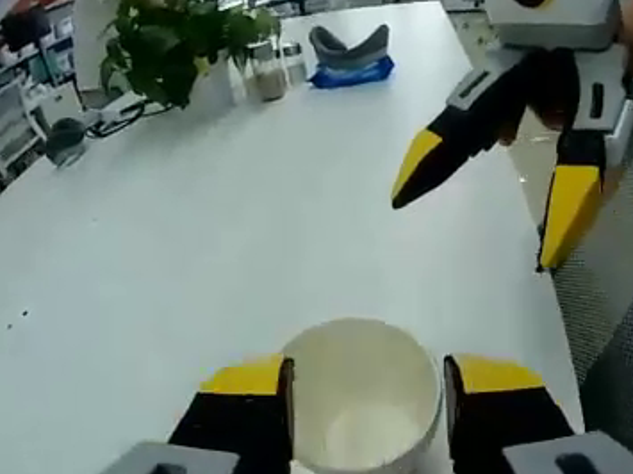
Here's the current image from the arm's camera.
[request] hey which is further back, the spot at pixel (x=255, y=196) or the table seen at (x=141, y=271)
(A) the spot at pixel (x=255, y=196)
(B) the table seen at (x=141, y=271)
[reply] A
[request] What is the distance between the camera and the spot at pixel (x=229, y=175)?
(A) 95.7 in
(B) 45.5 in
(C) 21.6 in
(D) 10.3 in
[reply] C
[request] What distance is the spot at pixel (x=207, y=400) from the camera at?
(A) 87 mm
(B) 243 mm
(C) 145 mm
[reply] A
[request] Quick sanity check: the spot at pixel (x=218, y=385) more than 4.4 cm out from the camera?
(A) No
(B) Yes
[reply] B
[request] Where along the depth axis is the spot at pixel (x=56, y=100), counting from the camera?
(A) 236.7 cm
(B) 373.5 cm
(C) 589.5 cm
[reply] A
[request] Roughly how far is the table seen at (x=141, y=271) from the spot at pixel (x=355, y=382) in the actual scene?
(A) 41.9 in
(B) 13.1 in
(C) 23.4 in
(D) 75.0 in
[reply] B
